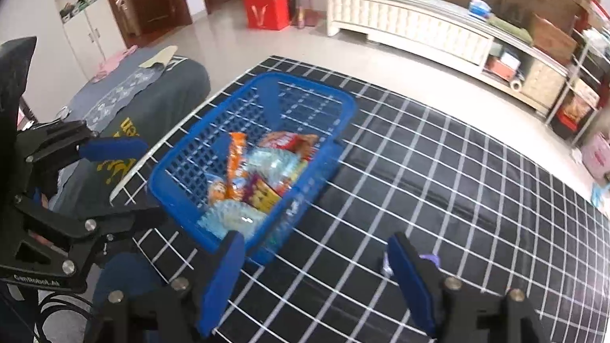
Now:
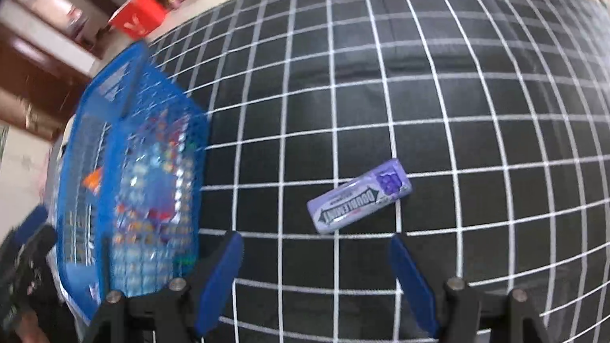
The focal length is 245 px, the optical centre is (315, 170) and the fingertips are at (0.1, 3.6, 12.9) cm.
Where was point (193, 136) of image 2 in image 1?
[319, 167]
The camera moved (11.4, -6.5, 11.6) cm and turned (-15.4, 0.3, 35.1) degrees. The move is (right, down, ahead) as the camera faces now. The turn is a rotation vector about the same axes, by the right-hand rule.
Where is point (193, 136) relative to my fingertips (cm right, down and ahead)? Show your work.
Match in image 1: (319, 167)
Lens distortion: too large to triangulate
Depth ≈ 24.3 cm
Right of the camera ≈ -13.5 cm
Down from the camera ≈ -3.7 cm
From the fingertips = (right, down, depth) - fingertips = (-13.5, -3.7, 24.3) - (0.1, 3.6, 12.9) = (-13.6, -7.3, 11.4) cm
Between the fingers? no
